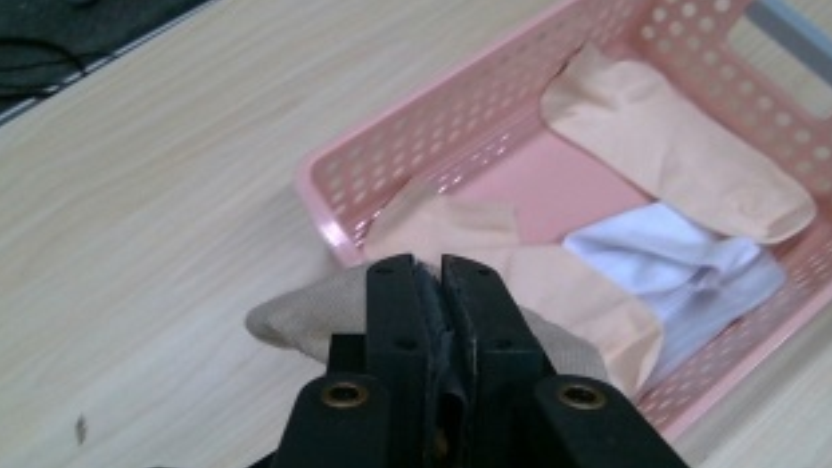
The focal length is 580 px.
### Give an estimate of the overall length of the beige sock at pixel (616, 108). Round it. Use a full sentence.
The actual length of the beige sock at pixel (616, 108) is close to 18cm.

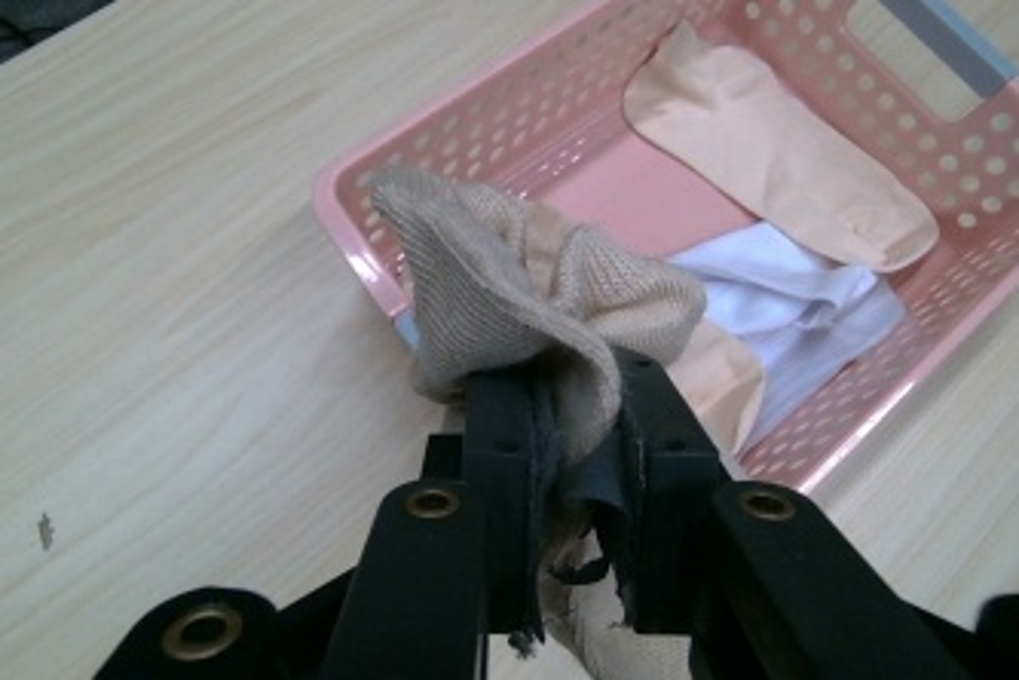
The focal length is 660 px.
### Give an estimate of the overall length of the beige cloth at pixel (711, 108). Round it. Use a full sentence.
The actual length of the beige cloth at pixel (711, 108) is close to 18cm.

